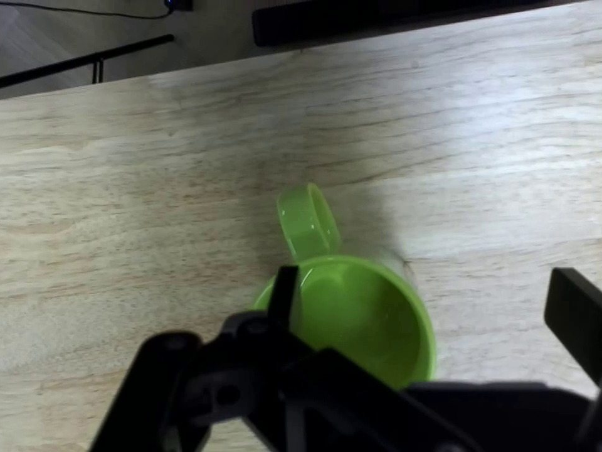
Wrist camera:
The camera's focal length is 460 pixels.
[request] Compare the depth of the surface at [285, 157] and the surface at [205, 377]. Which is farther? Use a full sentence.
[reply] Between the surface at [285, 157] and the surface at [205, 377], the more distant from the lens is the surface at [285, 157].
[request] How far off is the surface at [543, 301] from whoever took this picture? Answer in inches. Use a full sentence.
[reply] The estimated depth of the surface at [543, 301] from the camera is 10.5 inches.
[request] Estimate the real-world distance between the surface at [543, 301] and the surface at [115, 346]. Answer in inches. Use a full sentence.
[reply] From the surface at [543, 301] to the surface at [115, 346] it is 11.1 inches.
[request] From the camera's point of view, which is nearer: the surface at [459, 64] or the surface at [115, 346]? Use a full sentence.
[reply] Measured from the camera, the closer of the surface at [459, 64] and the surface at [115, 346] is the surface at [459, 64].
[request] Please report the distance between the lens and the surface at [35, 389]. Answer in inches. Use a full sentence.
[reply] From the lens, the surface at [35, 389] is about 13.3 inches away.
[request] Camera distance of the surface at [552, 100]? Answer in inches. Use a full sentence.
[reply] Measured from the camera, the surface at [552, 100] is 10.3 inches away.
